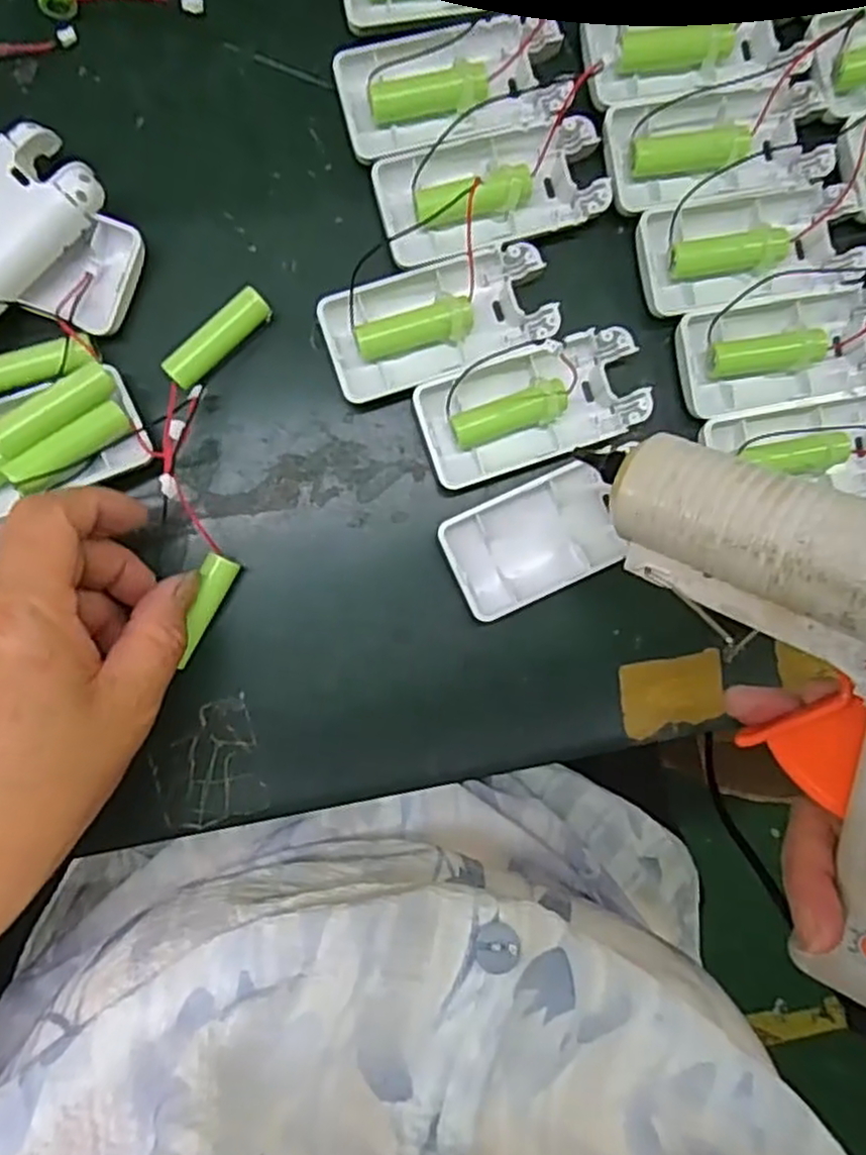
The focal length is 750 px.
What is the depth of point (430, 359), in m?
0.306
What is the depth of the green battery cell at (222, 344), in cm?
30.9
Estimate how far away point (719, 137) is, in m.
0.309
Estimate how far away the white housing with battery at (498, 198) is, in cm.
31.4
